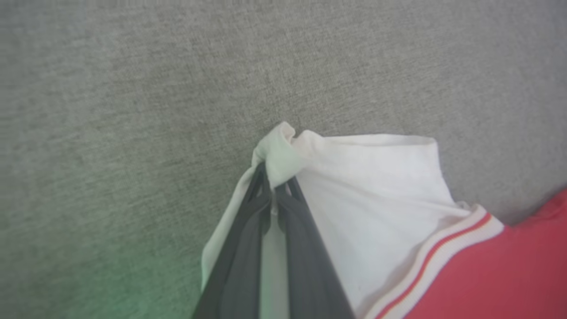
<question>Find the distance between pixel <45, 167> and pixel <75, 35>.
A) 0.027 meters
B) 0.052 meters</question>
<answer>B) 0.052 meters</answer>
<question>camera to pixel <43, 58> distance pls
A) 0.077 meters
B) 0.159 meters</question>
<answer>A) 0.077 meters</answer>
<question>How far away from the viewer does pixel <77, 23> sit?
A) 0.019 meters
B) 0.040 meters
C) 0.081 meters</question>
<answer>C) 0.081 meters</answer>
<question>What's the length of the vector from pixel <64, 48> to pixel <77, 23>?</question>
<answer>0.011 meters</answer>
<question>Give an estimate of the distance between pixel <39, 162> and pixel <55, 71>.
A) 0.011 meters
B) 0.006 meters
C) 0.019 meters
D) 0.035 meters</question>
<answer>D) 0.035 meters</answer>
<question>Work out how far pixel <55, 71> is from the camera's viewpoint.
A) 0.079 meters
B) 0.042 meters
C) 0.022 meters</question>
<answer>A) 0.079 meters</answer>
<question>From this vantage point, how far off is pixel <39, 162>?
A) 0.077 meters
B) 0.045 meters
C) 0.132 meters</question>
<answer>A) 0.077 meters</answer>
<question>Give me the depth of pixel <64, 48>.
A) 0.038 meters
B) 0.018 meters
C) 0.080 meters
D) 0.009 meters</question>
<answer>C) 0.080 meters</answer>
